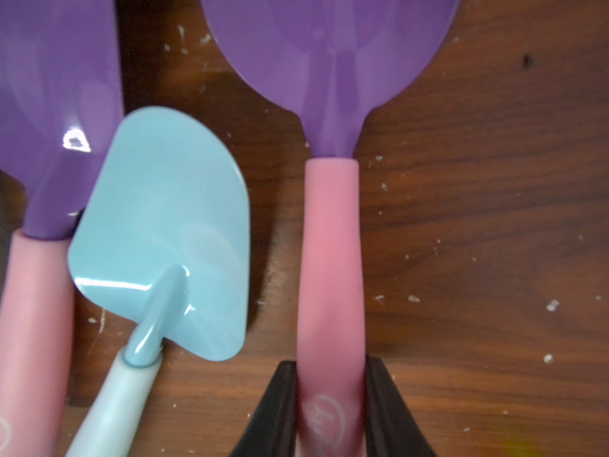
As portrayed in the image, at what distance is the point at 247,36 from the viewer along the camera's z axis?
0.264 ft

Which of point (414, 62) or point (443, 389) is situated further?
point (443, 389)

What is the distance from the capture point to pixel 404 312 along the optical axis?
107 millimetres

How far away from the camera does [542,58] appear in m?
0.081

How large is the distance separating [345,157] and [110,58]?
3.15 inches

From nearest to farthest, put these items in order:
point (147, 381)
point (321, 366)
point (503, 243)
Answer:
point (321, 366)
point (503, 243)
point (147, 381)

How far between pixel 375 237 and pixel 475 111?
5.5cm

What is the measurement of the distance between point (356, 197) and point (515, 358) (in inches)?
3.92

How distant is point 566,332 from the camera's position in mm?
100

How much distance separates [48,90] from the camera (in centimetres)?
9.2

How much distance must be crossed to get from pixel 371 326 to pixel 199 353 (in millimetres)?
77

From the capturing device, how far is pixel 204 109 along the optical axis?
0.320 feet

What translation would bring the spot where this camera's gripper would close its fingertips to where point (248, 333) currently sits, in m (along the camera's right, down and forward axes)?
(-0.036, -0.006, 0.025)

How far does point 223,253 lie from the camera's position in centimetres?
9.7

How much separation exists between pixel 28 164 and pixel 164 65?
2.45 inches

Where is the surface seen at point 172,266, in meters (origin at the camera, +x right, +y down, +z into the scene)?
(-0.052, 0.014, 0.105)

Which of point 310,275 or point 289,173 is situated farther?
point 289,173

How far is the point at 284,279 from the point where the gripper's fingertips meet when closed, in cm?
4.0

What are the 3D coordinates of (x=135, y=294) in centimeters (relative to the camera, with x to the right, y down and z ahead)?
(-7.0, 2.6, 11.1)

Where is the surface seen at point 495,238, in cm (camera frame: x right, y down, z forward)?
(7.5, 0.4, 9.6)

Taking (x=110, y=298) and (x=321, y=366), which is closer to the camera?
(x=321, y=366)

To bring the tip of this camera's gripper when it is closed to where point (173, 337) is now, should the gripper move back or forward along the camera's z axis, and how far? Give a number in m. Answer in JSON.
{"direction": "forward", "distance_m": 0.023}

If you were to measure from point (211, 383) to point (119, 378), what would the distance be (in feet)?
0.125

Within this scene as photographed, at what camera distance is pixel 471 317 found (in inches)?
4.09

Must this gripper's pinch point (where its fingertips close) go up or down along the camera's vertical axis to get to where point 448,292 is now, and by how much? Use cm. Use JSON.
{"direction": "up", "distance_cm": 2.7}

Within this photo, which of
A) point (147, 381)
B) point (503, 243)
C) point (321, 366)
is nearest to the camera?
point (321, 366)

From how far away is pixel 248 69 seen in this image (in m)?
0.083
